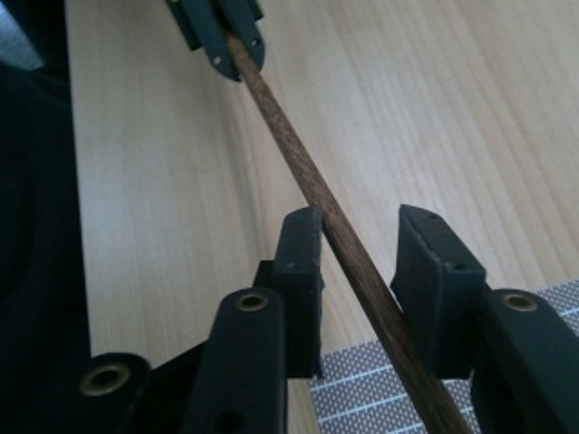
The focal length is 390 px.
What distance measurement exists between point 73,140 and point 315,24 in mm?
153

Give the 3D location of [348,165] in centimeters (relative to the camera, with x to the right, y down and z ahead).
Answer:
(3.1, -2.6, 20.0)

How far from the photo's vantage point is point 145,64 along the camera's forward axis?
0.755 ft

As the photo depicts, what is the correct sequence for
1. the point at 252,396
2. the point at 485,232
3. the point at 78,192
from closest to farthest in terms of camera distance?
the point at 252,396
the point at 485,232
the point at 78,192

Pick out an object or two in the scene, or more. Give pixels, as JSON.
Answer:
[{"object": "stick", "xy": [295, 163]}]

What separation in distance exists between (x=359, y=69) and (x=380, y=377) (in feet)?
0.53

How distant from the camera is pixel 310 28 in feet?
0.75

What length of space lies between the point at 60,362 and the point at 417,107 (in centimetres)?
22.4

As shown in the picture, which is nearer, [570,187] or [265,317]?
[265,317]

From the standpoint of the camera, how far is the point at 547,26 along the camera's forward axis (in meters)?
0.22

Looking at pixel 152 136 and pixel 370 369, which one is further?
pixel 152 136

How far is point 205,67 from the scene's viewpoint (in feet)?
0.74

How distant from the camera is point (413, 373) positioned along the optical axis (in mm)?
80

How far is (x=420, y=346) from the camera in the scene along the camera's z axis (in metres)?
0.08

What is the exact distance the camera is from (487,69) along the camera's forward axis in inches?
8.30

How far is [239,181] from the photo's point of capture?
20.3cm

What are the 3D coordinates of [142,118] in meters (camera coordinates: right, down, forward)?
(-0.079, -0.053, 0.219)

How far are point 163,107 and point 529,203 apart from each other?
197mm
